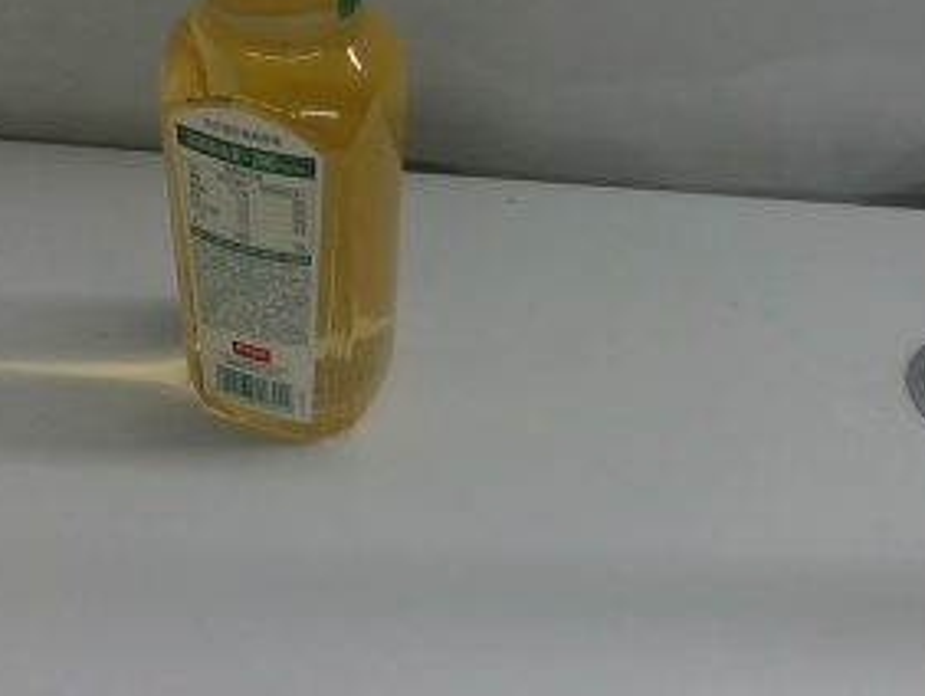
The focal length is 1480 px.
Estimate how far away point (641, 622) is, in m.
0.441
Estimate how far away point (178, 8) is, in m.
0.547
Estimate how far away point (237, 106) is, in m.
0.383
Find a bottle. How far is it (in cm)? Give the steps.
Pixel: (287, 60)
Edge pixels: (162, 108), (405, 108)
Apparent size = 405 − 162 = 243 px
Actual size ≈ 6.7 cm
Distance = focal length × actual size ÷ apparent size = 1480 × 6.7 ÷ 243 = 40.8 cm
